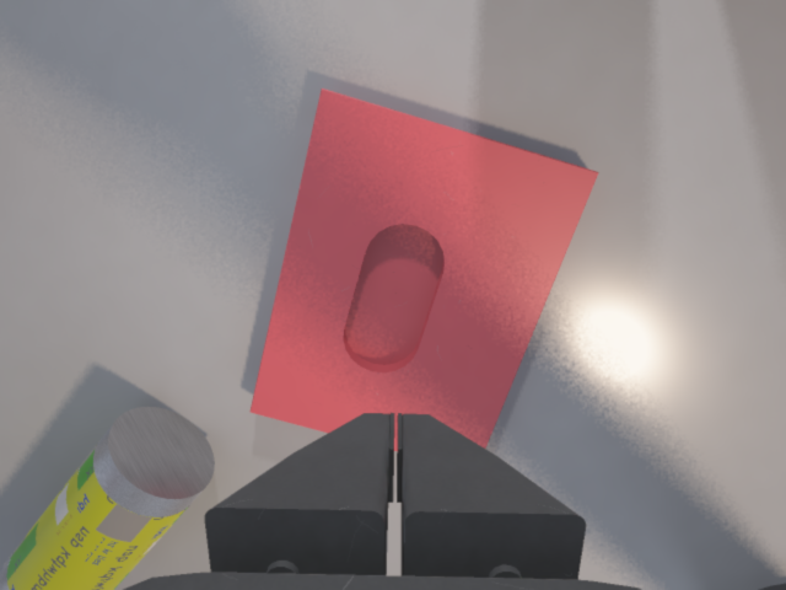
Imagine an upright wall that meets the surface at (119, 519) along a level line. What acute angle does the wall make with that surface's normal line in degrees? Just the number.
7
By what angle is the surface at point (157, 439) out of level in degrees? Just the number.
90
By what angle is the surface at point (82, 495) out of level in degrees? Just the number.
37
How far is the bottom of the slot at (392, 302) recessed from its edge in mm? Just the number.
9
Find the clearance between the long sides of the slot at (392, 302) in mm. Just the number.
39
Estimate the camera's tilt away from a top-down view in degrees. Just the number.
19
